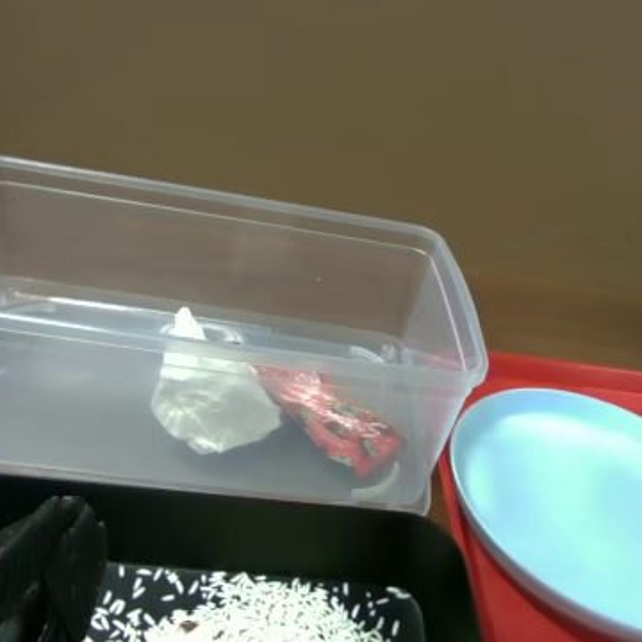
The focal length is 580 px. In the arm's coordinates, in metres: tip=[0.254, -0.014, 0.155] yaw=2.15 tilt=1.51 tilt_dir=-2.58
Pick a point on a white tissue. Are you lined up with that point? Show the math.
White tissue: pixel (214, 409)
Spot straight below the gripper: below the image
Offset right in the image ≈ -0.057 m
Offset up in the image ≈ 0.147 m
Image right, in the arm's axes = (cos(yaw), sin(yaw)) = (cos(2.15), sin(2.15)) = (-0.547, 0.837)
Image up, in the arm's axes = (-sin(yaw), cos(yaw)) = (-0.837, -0.547)
Move = offset right * image right + offset up * image up = -0.057 * (-0.547, 0.837) + 0.147 * (-0.837, -0.547) = (-0.092, -0.128) m
Goal = tip + move = (0.254, -0.014) + (-0.092, -0.128) = (0.162, -0.142) m
Distance to move = sqrt((-0.092)^2 + (-0.128)^2) = 0.158 m
Lined up (within 0.02 m)? 0.158 >= 0.02, so no
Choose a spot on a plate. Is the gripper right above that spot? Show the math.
Plate: pixel (571, 471)
Spot straight below the gripper: below the image
Offset right in the image ≈ 0.158 m
Offset up in the image ≈ 0.209 m
Image right, in the arm's axes = (cos(yaw), sin(yaw)) = (cos(2.15), sin(2.15)) = (-0.547, 0.837)
Image up, in the arm's axes = (-sin(yaw), cos(yaw)) = (-0.837, -0.547)
Move = offset right * image right + offset up * image up = 0.158 * (-0.547, 0.837) + 0.209 * (-0.837, -0.547) = (-0.261, 0.018) m
Goal = tip + move = (0.254, -0.014) + (-0.261, 0.018) = (-0.007, 0.004) m
Distance to move = sqrt((-0.261)^2 + 0.018^2) = 0.262 m
Lined up (within 0.02 m)? 0.262 >= 0.02, so no
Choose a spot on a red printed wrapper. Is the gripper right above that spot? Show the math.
Red printed wrapper: pixel (353, 436)
Spot straight below the gripper: below the image
Offset right in the image ≈ 0.010 m
Offset up in the image ≈ 0.150 m
Image right, in the arm's axes = (cos(yaw), sin(yaw)) = (cos(2.15), sin(2.15)) = (-0.547, 0.837)
Image up, in the arm's axes = (-sin(yaw), cos(yaw)) = (-0.837, -0.547)
Move = offset right * image right + offset up * image up = 0.010 * (-0.547, 0.837) + 0.150 * (-0.837, -0.547) = (-0.131, -0.074) m
Goal = tip + move = (0.254, -0.014) + (-0.131, -0.074) = (0.123, -0.088) m
Distance to move = sqrt((-0.131)^2 + (-0.074)^2) = 0.150 m
Lined up (within 0.02 m)? 0.150 >= 0.02, so no
